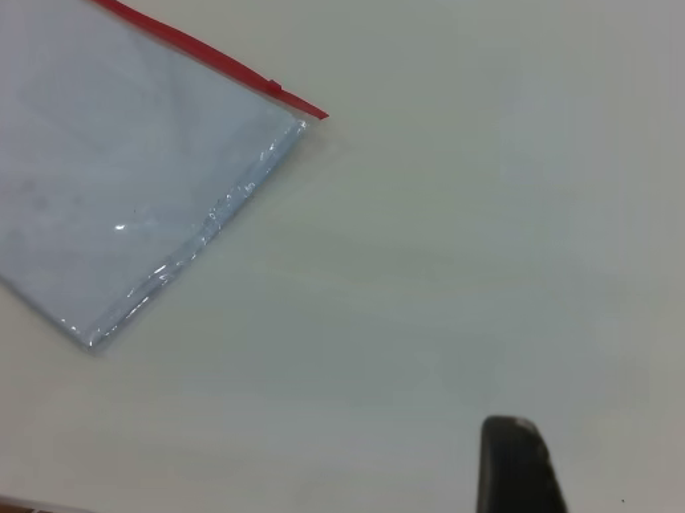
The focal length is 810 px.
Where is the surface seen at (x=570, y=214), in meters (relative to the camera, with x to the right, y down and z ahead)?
(0.158, -0.029, 0.561)

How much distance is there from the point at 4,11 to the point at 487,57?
0.391m

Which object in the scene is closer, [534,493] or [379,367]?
[534,493]

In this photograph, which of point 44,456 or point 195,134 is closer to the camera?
point 44,456

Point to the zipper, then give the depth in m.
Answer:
(178,36), 0.647 m

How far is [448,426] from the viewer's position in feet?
1.584

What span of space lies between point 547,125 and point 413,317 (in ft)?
0.631

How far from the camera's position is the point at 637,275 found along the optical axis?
1.760 feet

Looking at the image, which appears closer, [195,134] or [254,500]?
[254,500]

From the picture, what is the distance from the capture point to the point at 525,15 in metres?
0.661

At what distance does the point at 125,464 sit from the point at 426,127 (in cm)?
31.5

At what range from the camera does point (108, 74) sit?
0.626m

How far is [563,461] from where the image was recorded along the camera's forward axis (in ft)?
1.548

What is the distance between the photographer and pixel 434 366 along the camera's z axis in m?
0.503

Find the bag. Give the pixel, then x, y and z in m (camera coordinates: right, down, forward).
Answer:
[97, 154], at (-0.177, -0.074, 0.587)

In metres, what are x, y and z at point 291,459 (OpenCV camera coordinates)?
(-0.030, 0.119, 0.473)

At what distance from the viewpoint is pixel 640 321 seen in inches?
20.42

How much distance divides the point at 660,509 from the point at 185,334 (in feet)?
0.981

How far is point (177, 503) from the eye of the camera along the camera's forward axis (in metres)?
0.460
